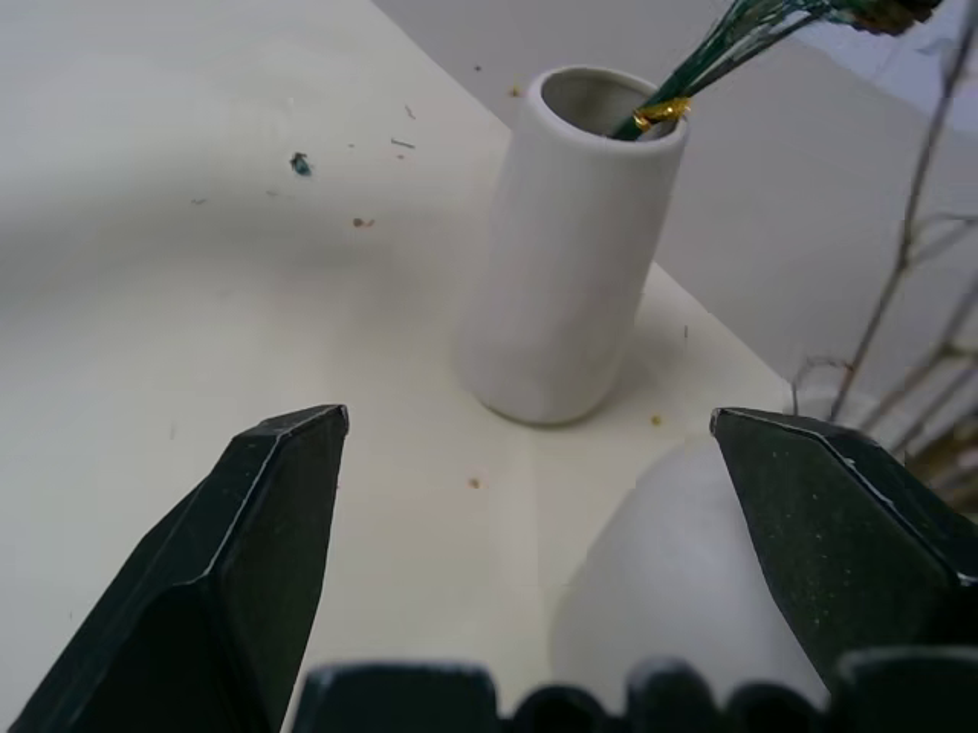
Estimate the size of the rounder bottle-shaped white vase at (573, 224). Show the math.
Actual span ≈ 15.3 cm
Edges: (517, 419), (618, 72)
Span in the image = √((618 − 517)² + (419 − 72)²) = 361 px
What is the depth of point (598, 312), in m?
0.243
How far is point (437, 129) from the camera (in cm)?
44.5
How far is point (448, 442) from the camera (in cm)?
28.1
